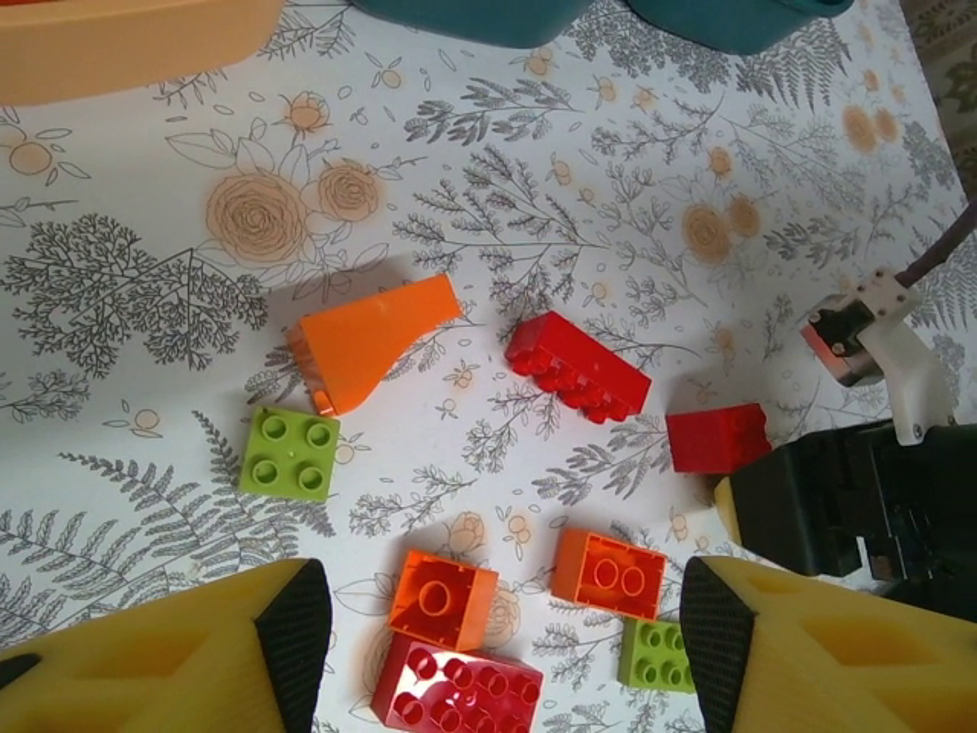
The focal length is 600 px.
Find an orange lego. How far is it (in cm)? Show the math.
Position in the image: (347, 344)
Edges: (302, 373), (460, 313)
Span in pixels = √((460 - 302)² + (373 - 313)²) = 169 px
Actual span ≈ 6.7 cm
Depth = focal length × actual span / span in pixels = 600 × 6.7 / 169 = 23.8 cm
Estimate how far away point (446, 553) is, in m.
0.259
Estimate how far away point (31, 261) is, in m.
0.207
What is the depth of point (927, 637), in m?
0.064
